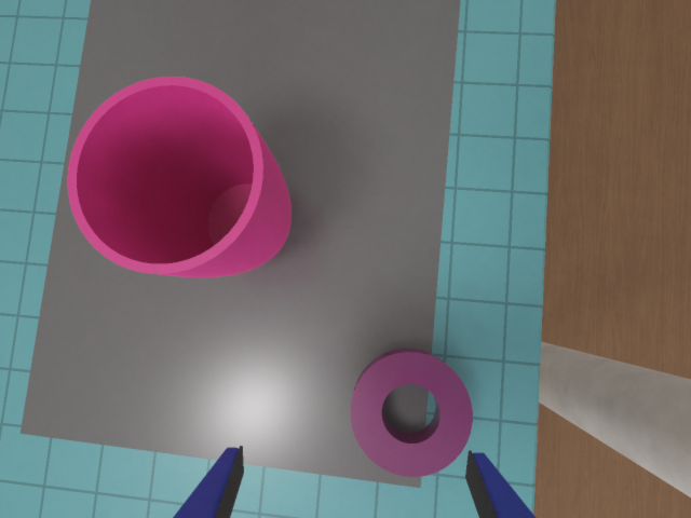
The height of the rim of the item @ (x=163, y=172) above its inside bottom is 10.4 cm.
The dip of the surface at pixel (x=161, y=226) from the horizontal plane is 84°.
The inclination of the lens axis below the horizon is 83°.
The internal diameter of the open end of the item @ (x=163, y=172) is 7.0 cm.
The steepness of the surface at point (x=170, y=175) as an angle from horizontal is 84°.
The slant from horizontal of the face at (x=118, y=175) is 89°.
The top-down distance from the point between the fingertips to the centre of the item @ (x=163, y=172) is 12.3 cm.
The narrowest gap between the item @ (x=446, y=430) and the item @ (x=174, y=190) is 8.2 cm.
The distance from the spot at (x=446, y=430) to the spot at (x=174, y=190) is 19.9 cm.
